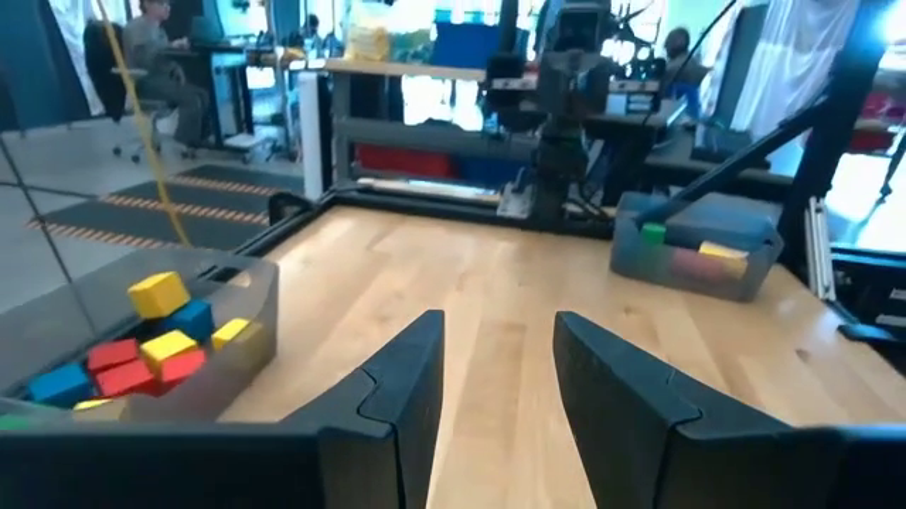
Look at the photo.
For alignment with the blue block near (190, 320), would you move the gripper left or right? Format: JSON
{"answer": "left"}

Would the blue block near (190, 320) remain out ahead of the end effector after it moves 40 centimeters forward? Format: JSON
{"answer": false}

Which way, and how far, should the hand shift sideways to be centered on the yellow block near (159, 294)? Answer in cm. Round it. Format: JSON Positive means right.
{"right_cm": -27}

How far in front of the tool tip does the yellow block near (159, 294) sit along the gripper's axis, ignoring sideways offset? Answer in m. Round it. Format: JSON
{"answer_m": 0.27}

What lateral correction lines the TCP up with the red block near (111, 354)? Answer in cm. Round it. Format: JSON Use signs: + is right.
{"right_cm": -28}

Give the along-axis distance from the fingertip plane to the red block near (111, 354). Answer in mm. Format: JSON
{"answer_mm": 211}

